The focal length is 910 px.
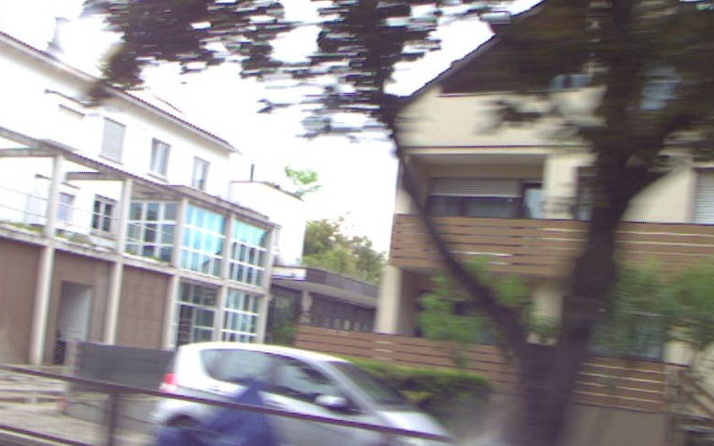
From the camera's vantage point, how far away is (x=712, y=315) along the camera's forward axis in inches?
594

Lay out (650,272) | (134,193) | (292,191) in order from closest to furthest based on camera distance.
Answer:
(650,272)
(134,193)
(292,191)

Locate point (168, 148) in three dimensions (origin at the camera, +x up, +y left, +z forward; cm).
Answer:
(291, 776, 3720)

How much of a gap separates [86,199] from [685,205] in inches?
833

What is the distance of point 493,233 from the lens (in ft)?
65.9

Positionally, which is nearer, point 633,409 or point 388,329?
point 633,409

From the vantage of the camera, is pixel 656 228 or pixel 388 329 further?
pixel 388 329

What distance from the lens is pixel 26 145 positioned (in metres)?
26.2

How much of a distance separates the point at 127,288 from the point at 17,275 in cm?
522

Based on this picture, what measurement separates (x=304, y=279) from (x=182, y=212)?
7418 mm

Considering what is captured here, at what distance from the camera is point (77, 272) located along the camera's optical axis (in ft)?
95.4

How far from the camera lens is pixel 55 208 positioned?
27.3 meters

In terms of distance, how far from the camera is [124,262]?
30392 millimetres

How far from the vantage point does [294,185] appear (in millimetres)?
43931

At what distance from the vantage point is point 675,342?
16.3 meters

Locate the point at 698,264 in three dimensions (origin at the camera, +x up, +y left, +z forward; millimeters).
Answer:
(-747, -5907, 16657)

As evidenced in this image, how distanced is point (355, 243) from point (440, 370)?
96.7ft

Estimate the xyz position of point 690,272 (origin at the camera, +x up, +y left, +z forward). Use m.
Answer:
(-0.85, -5.58, 16.08)

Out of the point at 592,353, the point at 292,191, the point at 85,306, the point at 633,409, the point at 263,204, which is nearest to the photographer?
the point at 592,353

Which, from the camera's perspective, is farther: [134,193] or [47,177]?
[134,193]

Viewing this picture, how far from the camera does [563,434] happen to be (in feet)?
25.2

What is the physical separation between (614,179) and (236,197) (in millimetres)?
34055

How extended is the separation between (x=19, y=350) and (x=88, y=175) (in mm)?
7225
